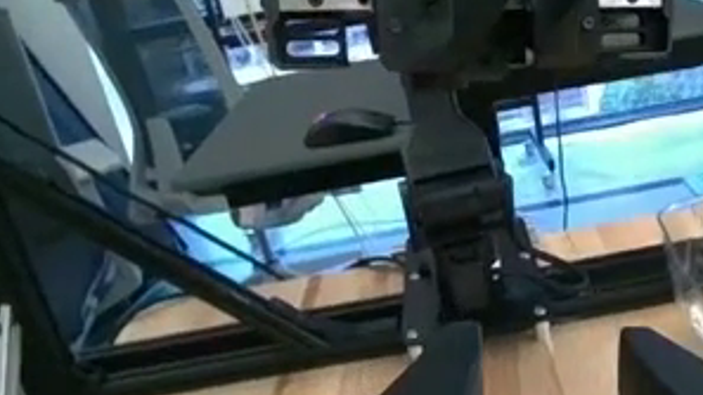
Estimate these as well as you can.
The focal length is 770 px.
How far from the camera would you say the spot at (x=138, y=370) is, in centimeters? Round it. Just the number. 71
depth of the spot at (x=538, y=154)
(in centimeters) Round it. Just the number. 338
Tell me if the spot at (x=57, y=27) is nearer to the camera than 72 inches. no
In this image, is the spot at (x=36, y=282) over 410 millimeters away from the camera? yes
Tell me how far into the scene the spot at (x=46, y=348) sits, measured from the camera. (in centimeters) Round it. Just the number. 68
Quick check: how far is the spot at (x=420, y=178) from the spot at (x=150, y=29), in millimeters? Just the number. 1807
